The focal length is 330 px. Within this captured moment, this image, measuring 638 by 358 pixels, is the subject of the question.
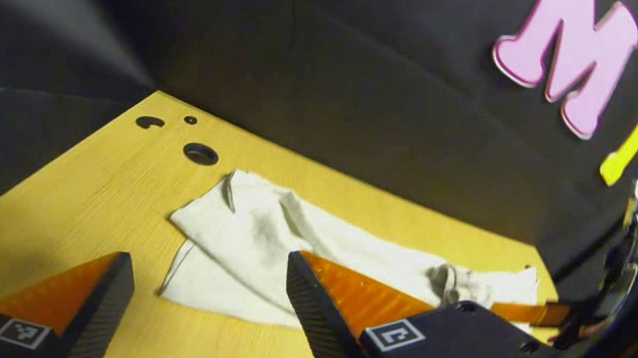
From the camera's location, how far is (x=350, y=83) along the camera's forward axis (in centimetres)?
46.4

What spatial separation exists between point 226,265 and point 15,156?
0.492 m

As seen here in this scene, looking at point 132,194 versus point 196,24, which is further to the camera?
point 196,24

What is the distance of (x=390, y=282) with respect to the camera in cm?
41.7

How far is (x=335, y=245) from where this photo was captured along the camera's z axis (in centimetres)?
43.3

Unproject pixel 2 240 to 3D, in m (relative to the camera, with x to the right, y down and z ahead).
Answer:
(-0.256, 0.083, 0.180)

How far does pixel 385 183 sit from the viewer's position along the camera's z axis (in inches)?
24.68

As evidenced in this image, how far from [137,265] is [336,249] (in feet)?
0.802

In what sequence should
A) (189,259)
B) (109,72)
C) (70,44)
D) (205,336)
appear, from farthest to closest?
(109,72) > (70,44) > (189,259) > (205,336)

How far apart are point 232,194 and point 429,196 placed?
0.418 m

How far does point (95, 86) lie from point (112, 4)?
0.606 ft

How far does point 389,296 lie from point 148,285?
225 mm

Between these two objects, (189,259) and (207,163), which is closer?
(189,259)

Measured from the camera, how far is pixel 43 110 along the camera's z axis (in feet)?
1.387

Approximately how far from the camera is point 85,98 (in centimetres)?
46.9

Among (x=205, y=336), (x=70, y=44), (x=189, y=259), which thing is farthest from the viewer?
(x=70, y=44)

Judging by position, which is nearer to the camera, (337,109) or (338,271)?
(338,271)

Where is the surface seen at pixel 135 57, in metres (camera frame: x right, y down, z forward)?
(-0.305, -0.230, 0.450)

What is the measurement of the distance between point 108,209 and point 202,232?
0.345 feet

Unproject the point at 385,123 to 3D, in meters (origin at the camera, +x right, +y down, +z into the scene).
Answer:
(0.110, -0.094, 0.518)

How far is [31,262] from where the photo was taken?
0.618 ft

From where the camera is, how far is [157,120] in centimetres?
46.9

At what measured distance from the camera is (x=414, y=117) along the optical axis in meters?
0.502
